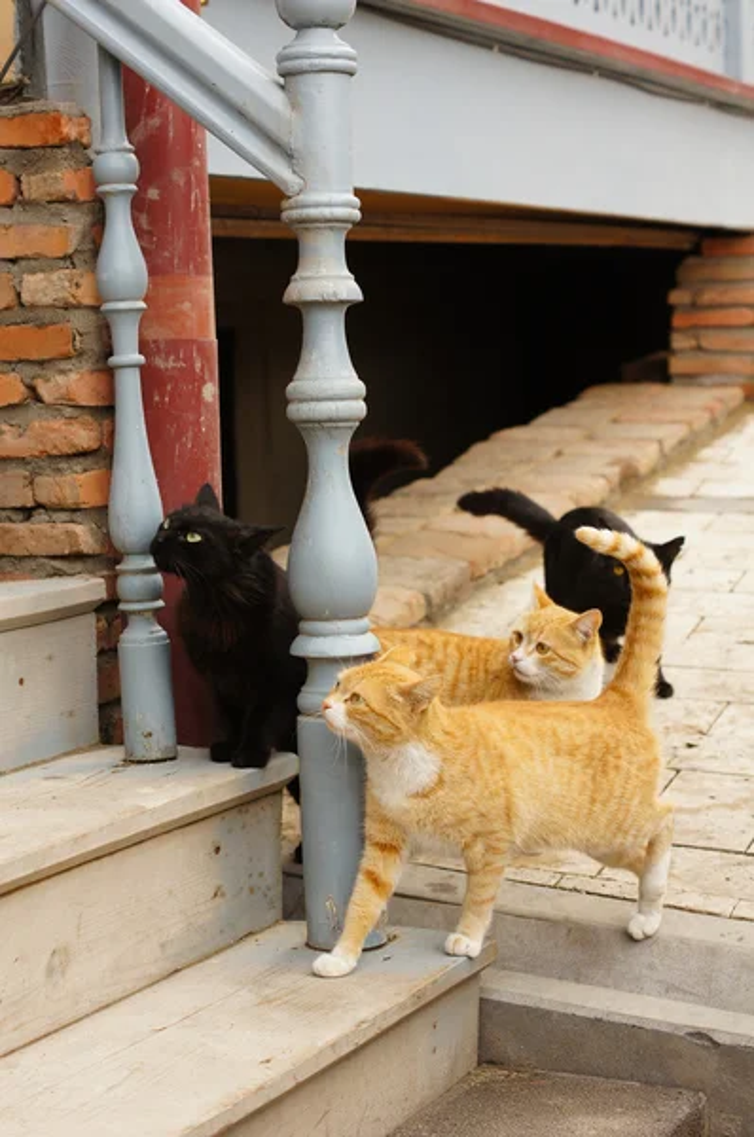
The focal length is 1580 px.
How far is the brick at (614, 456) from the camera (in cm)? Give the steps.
Opposite edges: (577, 456), (661, 459)
True size ~ 33.7 cm
Size in pixels = sqrt((661 - 577)**2 + (459 - 456)**2) = 84 px
Distance from the camera = focal length * true size / size in pixels = 1580 * 33.7 / 84 = 633.9 cm
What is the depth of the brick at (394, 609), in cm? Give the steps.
Opposite edges: (369, 614), (426, 614)
True size ~ 16.9 cm
Size in pixels = 426 - 369 = 57 px
Distance from the camera = focal length * true size / size in pixels = 1580 * 16.9 / 57 = 468.5 cm
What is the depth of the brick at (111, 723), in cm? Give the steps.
Opposite edges: (109, 702), (112, 745)
True size ~ 8.4 cm
Size in pixels = sqrt((112 - 109)**2 + (745 - 702)**2) = 43 px
Distance from the camera = focal length * true size / size in pixels = 1580 * 8.4 / 43 = 308.7 cm
